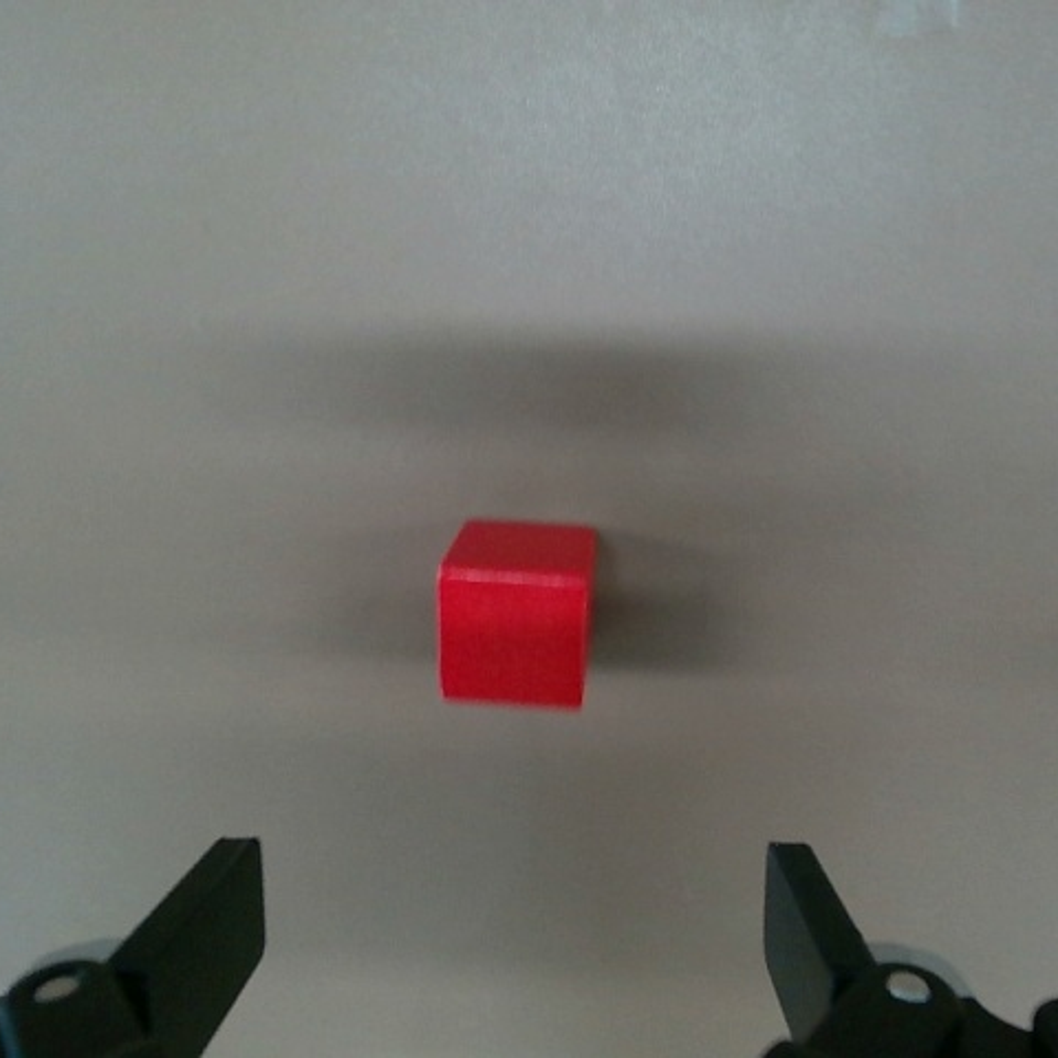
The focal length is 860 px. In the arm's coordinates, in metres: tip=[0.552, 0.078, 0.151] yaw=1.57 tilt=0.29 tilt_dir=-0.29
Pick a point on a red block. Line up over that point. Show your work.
Red block: pixel (516, 613)
Going straight down, the gripper lands at: (566, 612)
Offset right in the image ~ -0.016 m
Offset up in the image ~ -0.001 m
Image right, in the arm's axes = (cos(yaw), sin(yaw)) = (cos(1.57), sin(1.57)) = (0.001, 1.000)
Image up, in the arm's axes = (-sin(yaw), cos(yaw)) = (-1.000, 0.001)
Move = offset right * image right + offset up * image up = -0.016 * (0.001, 1.000) + (-0.001) * (-1.000, 0.001) = (0.001, -0.016) m
Goal = tip + move = (0.552, 0.078) + (0.001, -0.016) = (0.553, 0.062) m
Distance to move = sqrt(0.001**2 + (-0.016)**2) = 0.016 m
Lined up before the move (within 0.02 m)? 0.016 < 0.02, so yes
